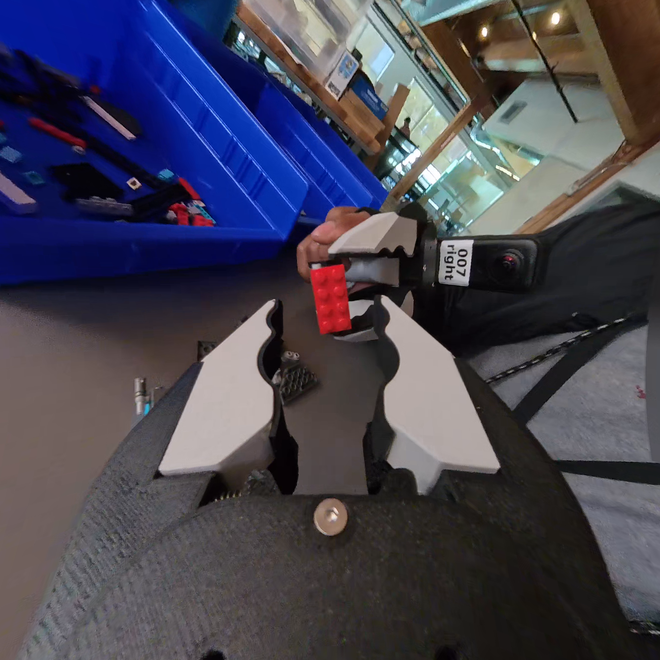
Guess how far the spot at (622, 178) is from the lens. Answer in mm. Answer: ~3110 millimetres
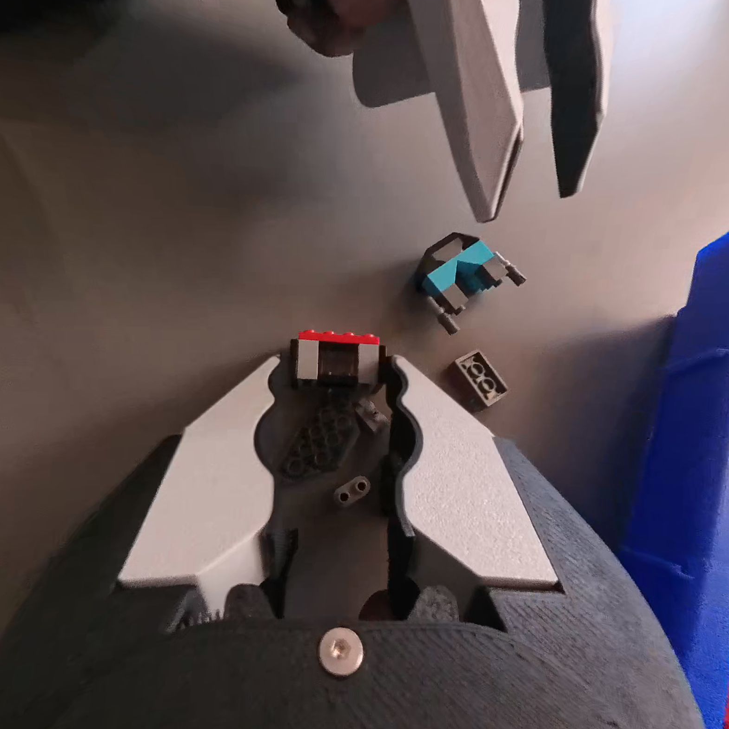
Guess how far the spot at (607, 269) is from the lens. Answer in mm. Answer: ~202 millimetres
